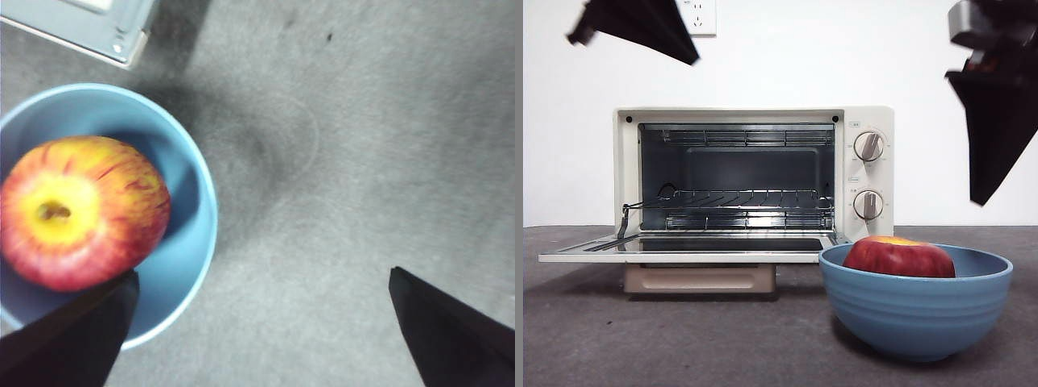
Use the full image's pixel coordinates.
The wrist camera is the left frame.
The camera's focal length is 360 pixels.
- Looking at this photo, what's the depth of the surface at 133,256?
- I'd estimate 165 millimeters.
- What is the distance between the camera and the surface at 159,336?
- I'd say 221 millimeters.
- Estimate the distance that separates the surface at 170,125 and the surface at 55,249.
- 71 millimeters
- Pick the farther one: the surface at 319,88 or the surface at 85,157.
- The more distant is the surface at 319,88.
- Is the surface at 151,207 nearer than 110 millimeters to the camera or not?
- Nope
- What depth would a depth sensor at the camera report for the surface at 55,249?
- Close to 153 millimeters.
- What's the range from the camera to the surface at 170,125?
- I'd say 163 millimeters.
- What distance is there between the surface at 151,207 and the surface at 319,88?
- ~114 millimeters
